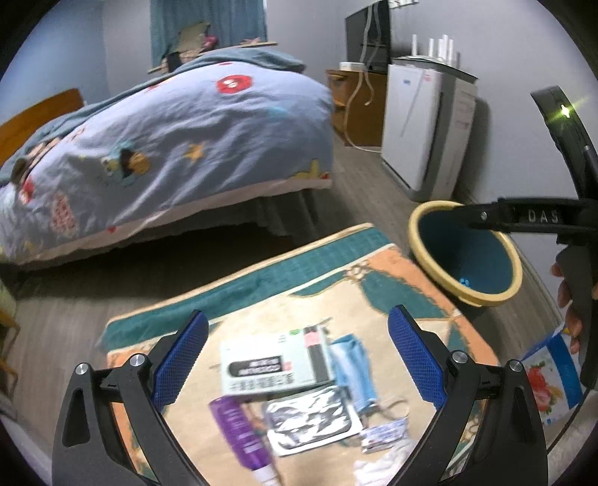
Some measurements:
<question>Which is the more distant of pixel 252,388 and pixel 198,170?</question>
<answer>pixel 198,170</answer>
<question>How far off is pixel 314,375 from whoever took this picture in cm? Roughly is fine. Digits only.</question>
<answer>23</answer>
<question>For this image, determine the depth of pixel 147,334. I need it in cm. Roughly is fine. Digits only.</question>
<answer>27</answer>
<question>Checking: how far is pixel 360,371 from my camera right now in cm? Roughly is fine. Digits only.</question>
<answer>21</answer>
